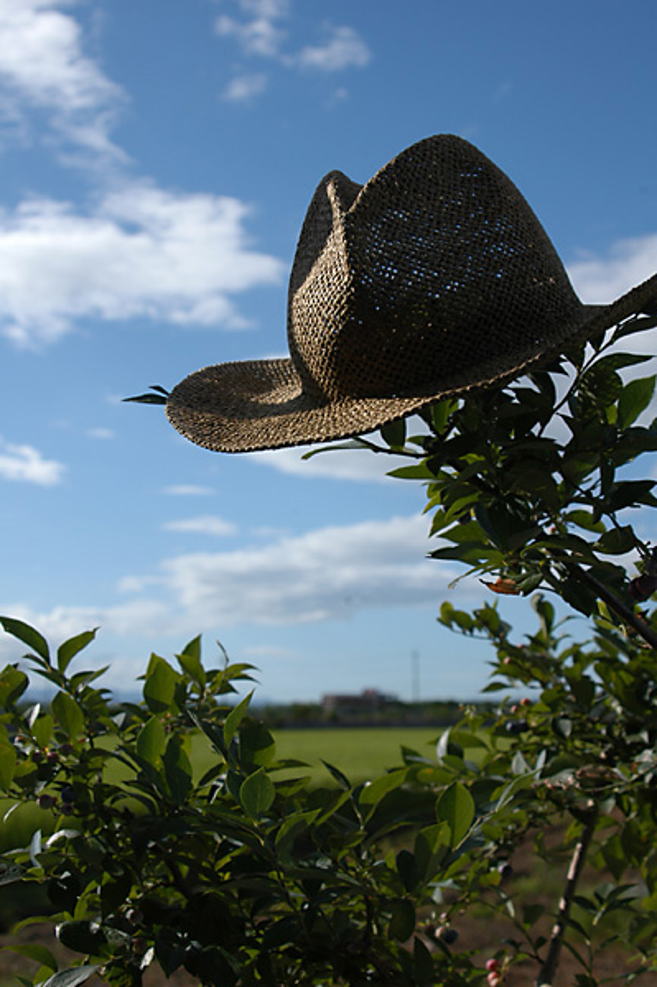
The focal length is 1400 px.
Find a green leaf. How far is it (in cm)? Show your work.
Location: (456, 811)
Opposite edges: (455, 782), (456, 846)
Size in pixels = √((456 − 455)² + (846 − 782)²) = 64 px
Physical size ≈ 4.3 cm
Depth = focal length × physical size / size in pixels = 1400 × 4.3 / 64 = 94.1 cm
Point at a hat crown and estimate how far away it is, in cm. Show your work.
Location: (420, 277)
Opposite edges: (288, 333), (542, 227)
Size in pixels = √((542 − 288)² + (333 − 227)²) = 275 px
Physical size ≈ 19.1 cm
Depth = focal length × physical size / size in pixels = 1400 × 19.1 / 275 = 97.2 cm
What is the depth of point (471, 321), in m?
0.958
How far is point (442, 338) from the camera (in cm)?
95.7
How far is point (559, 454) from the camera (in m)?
0.995
